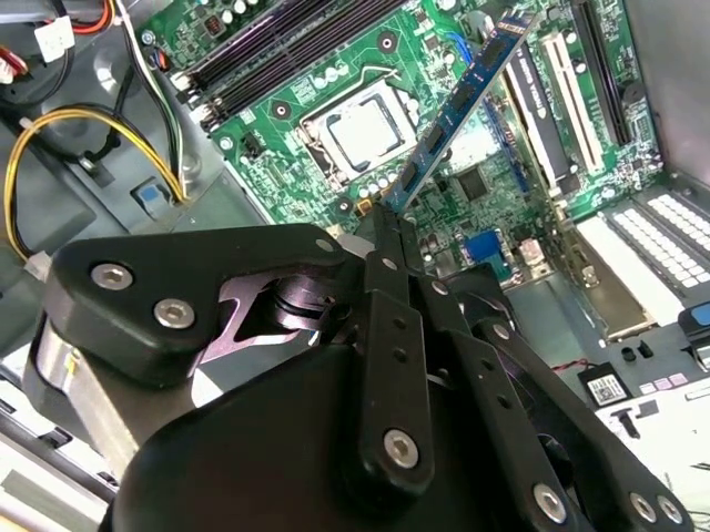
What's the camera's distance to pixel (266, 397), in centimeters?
I'd estimate 7.1 centimeters.
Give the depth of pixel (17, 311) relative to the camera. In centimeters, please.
23.1 centimeters.
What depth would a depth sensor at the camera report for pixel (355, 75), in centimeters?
That's 26.1 centimeters.
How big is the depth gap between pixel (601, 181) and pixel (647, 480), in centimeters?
Roughly 20.5 centimeters.
